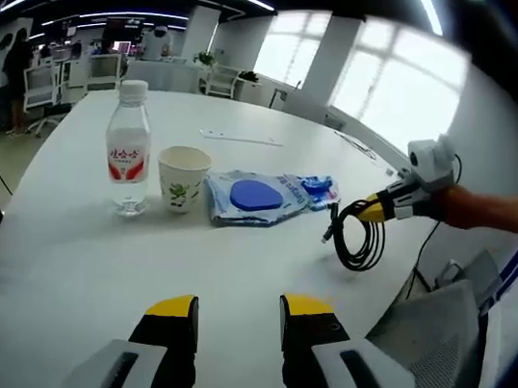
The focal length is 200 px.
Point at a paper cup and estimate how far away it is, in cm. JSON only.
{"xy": [183, 178], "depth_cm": 24.6}
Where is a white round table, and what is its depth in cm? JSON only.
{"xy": [70, 268], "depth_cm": 16.7}
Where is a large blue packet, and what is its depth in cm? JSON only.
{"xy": [258, 195], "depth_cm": 36.7}
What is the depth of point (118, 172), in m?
0.204
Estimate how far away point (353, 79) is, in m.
2.157
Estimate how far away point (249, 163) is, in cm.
48.6
